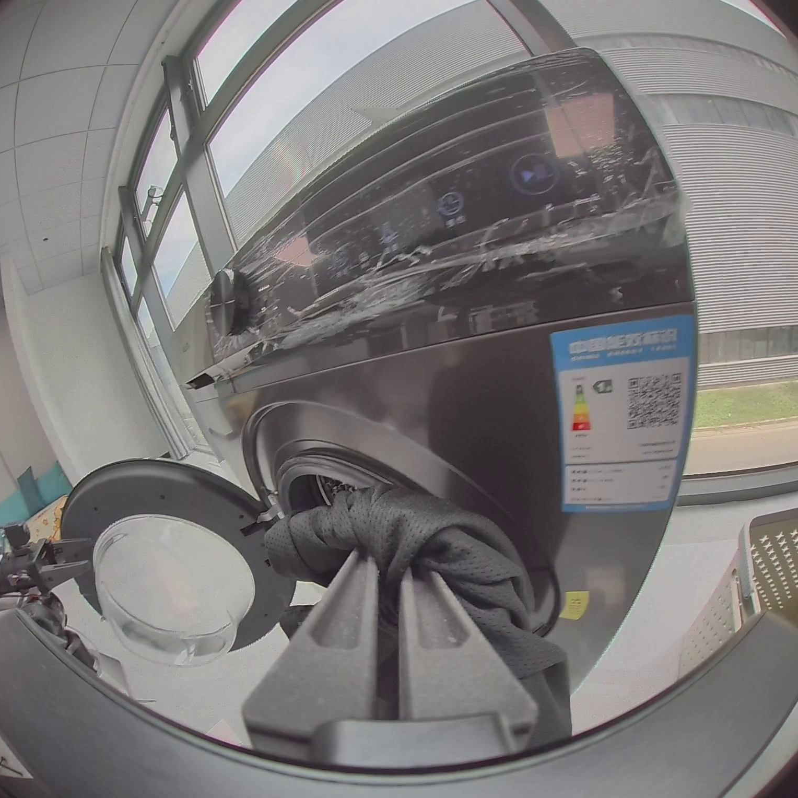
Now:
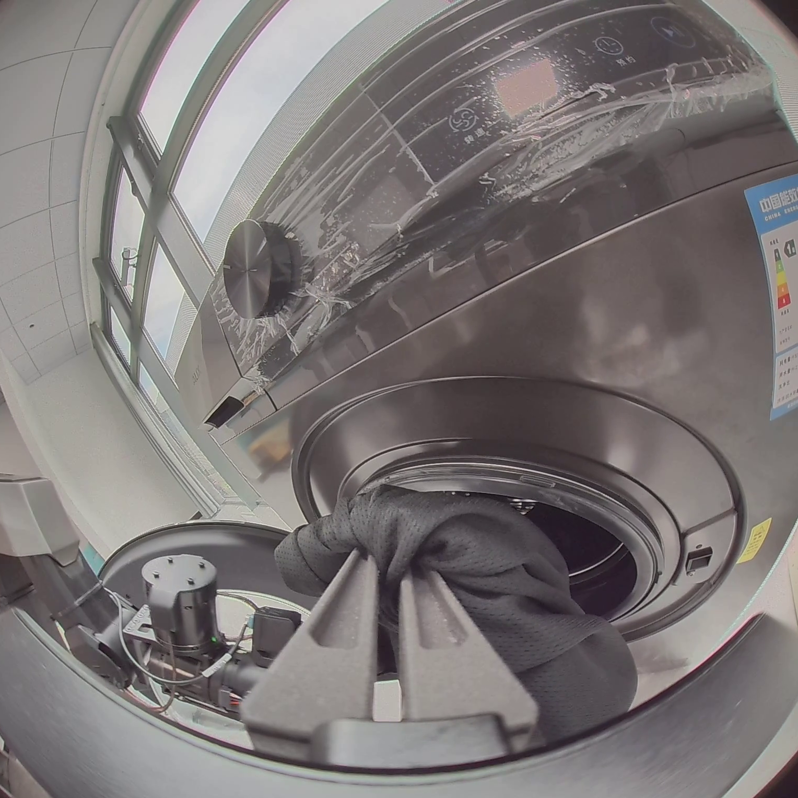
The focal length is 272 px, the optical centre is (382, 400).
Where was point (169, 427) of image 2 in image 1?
[157, 365]
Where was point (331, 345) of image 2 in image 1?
[268, 366]
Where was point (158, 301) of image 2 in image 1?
[172, 237]
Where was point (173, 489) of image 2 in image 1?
[148, 426]
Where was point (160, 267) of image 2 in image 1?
[180, 212]
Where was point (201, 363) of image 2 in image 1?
[191, 340]
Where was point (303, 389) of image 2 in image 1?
[252, 385]
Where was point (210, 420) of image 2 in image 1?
[191, 383]
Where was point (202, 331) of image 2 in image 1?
[194, 320]
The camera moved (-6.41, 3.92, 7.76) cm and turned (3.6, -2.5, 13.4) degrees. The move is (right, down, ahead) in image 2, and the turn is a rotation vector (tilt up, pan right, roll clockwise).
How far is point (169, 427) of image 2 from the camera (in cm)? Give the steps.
In image 1: (157, 365)
Lens distortion: too large to triangulate
Depth ≈ 270.7 cm
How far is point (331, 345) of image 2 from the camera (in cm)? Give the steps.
In image 1: (268, 366)
Lens distortion: small
Without the rotation = (268, 366) rotated by (-3.6, 2.5, -13.4) degrees = (279, 409)
Shift in y = 409 − 345 = 64 px
Pixels from centre = 409 − 400 = 9 px
Depth = (focal length × move down − pixels from centre × move ahead) ÷ shift = (272 × 3.92 − 9 × 7.76) ÷ 64 = (1066.24 − 69.84) ÷ 64 = 996.4 ÷ 64 = 15.6 cm
